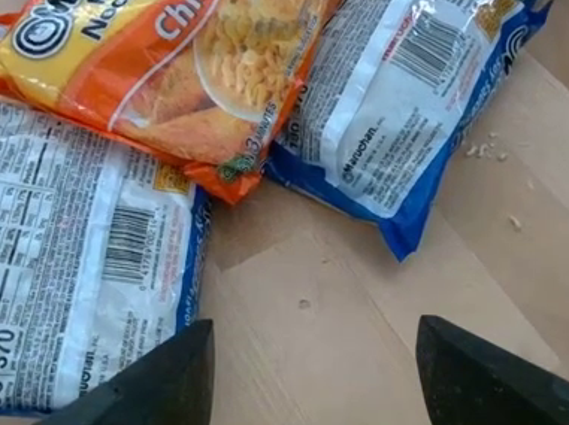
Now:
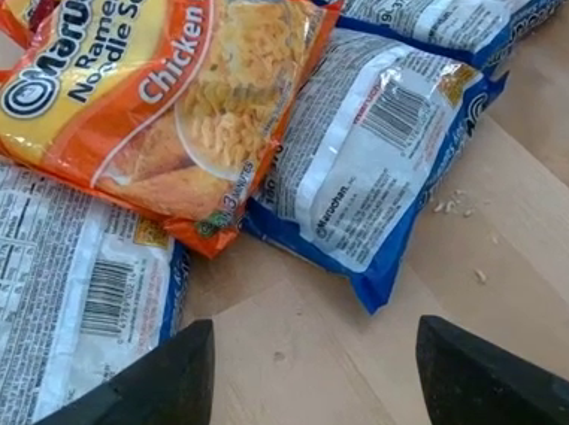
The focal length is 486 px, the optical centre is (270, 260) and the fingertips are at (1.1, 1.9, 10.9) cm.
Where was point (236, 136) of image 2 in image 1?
[257, 75]
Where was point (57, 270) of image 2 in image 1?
[77, 216]
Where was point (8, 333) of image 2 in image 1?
[30, 279]
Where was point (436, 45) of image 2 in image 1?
out of view
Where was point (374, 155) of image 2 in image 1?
[404, 94]
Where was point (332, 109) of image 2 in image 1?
[360, 45]
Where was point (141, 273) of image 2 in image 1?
[162, 220]
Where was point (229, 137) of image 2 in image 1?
[250, 76]
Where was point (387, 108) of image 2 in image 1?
[419, 42]
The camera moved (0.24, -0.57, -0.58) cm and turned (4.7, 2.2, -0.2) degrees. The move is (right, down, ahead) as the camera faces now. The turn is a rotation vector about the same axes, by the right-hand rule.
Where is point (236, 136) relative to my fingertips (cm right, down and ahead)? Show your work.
In image 1: (257, 75)
Lens distortion: small
With the camera's turn undone = (257, 75) rotated by (-4.7, -2.2, 0.2) degrees = (239, 119)
Disparity in y = 119 - 136 = -17 px
Pixels from centre = 119 - 260 = -141 px
Depth = (focal length * move down - pixels from centre * move ahead) / disparity = (486 * (-0.57) - (-141) * (-0.58)) / (-17) = (-277.02 - 81.78) / (-17) = -358.8 / (-17) = 21.1 cm
Right of the camera = (x - centre x) * depth / focal length = (236 - 270) * 21.1 / 486 = -1.5 cm
Down from the camera = (y - centre y) * depth / focal length = (136 - 260) * 21.1 / 486 = -5.4 cm
Offset = (right, down, depth) - fingertips = (-1.5, -5.4, 21.1) - (1.1, 1.9, 10.9) = (-2.6, -7.3, 10.2) cm
Is that point where the fingertips would close? no
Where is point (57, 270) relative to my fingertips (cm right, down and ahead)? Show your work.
In image 1: (77, 216)
Lens distortion: small
With the camera's turn undone = (77, 216) rotated by (-4.7, -2.2, 0.2) degrees = (56, 255)
Disparity in y = 255 - 270 = -15 px
Pixels from centre = 255 - 260 = -5 px
Depth = (focal length * move down - pixels from centre * move ahead) / disparity = (486 * (-0.57) - (-5) * (-0.58)) / (-15) = (-277.02 - 2.9) / (-15) = -279.92 / (-15) = 18.7 cm
Right of the camera = (x - centre x) * depth / focal length = (57 - 270) * 18.7 / 486 = -8.2 cm
Down from the camera = (y - centre y) * depth / focal length = (270 - 260) * 18.7 / 486 = 0.4 cm
Offset = (right, down, depth) - fingertips = (-8.2, 0.4, 18.7) - (1.1, 1.9, 10.9) = (-9.3, -1.5, 7.8) cm
Is that point where the fingertips would close? no
